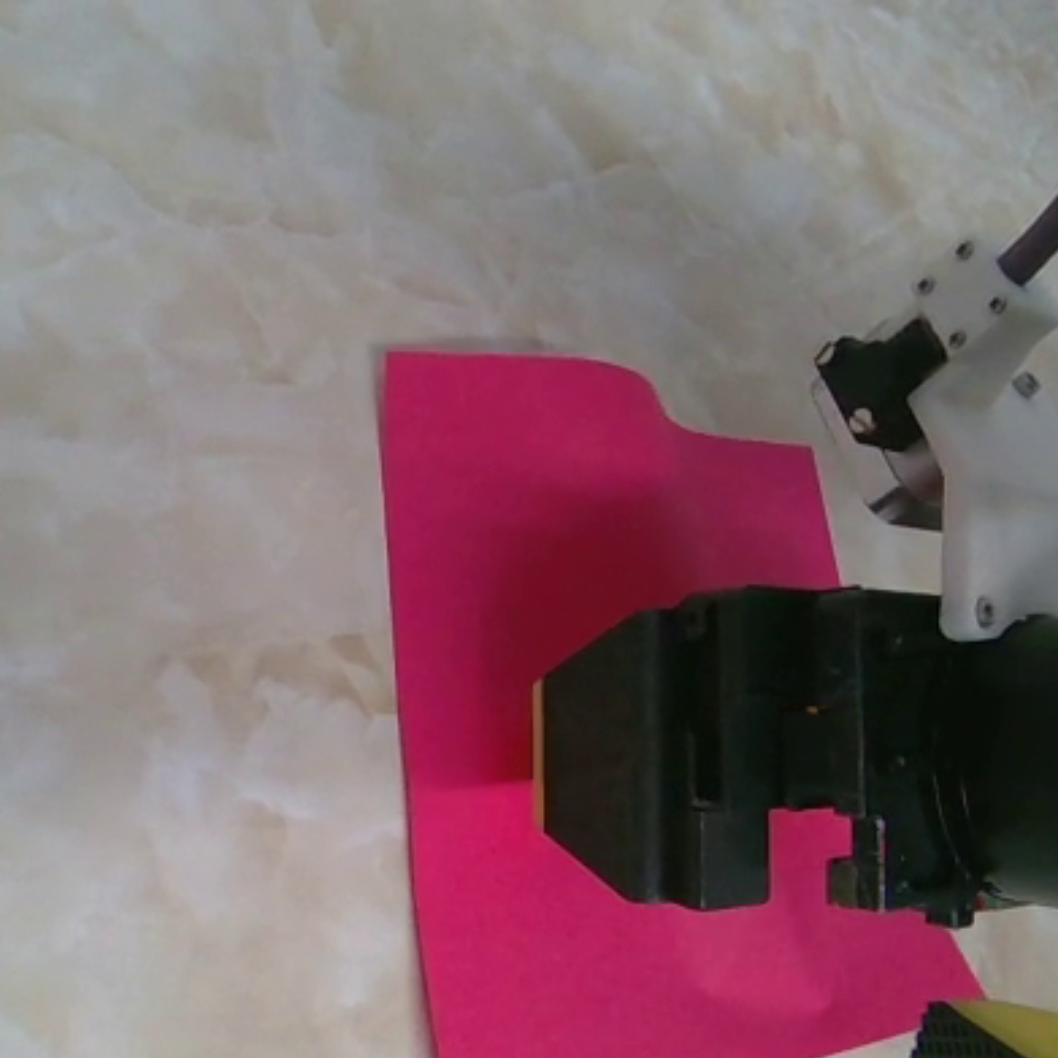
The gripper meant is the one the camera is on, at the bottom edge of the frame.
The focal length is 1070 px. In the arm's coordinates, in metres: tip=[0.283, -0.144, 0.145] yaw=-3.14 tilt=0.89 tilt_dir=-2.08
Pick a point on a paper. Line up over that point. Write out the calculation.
Paper: pixel (556, 512)
Where the gripper would land: (23, 1005)
Gap right in the picture ≈ 0.132 m
Gap up in the picture ≈ 0.131 m
Picture right, in the arm's axes = (cos(yaw), sin(yaw)) = (cos(-3.14), sin(-3.14)) = (-1.000, -0.002)
Picture up, in the arm's axes = (-sin(yaw), cos(yaw)) = (0.002, -1.000)
Move = gap right · picture right + gap up · picture up = 0.132 · (-1.000, -0.002) + 0.131 · (0.002, -1.000) = (-0.132, -0.131) m
Goal = tip + move = (0.283, -0.144) + (-0.132, -0.131) = (0.151, -0.275) m
Length of the move = √((-0.132)² + (-0.131)²) = 0.186 m
Lined up already (within 0.02 m)? 0.186 ≥ 0.02, so no
